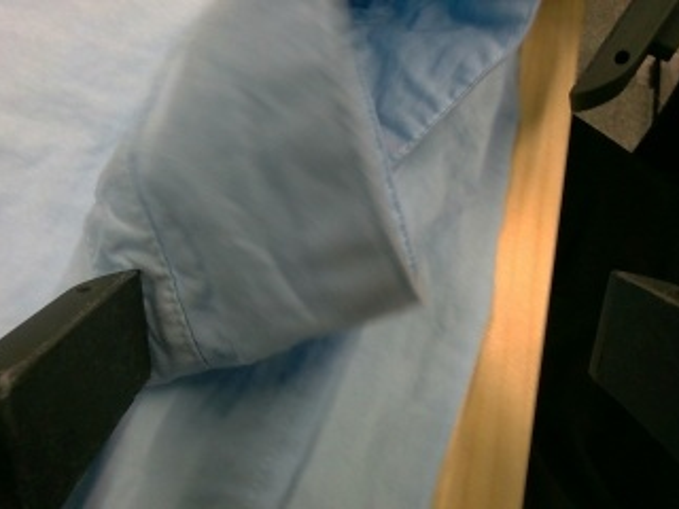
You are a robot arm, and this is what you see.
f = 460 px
Operator: Camera-wise, pixel x=561, y=166 or pixel x=438, y=225, which is closer? Reply in plain English.
Robot: Pixel x=438, y=225, it seems.
Operator: Tell me the distance between the camera and pixel x=399, y=121. Reply in plain English.
Robot: It's 13.4 cm away.
Operator: Which object lies further away from the lens, pixel x=603, y=92 or pixel x=448, y=130? Reply in plain English.
Robot: My answer is pixel x=448, y=130.
Operator: Quick one: depth of pixel x=221, y=389? Reply in plain English.
Robot: Around 10.1 cm.
Operator: Need depth of pixel x=612, y=83 from the camera. Reply in plain English.
Robot: 10.9 cm, roughly.
Operator: Give the 3D distance separating pixel x=221, y=389 and pixel x=399, y=121. Reply in plain English.
Robot: I'd say 8.7 cm.
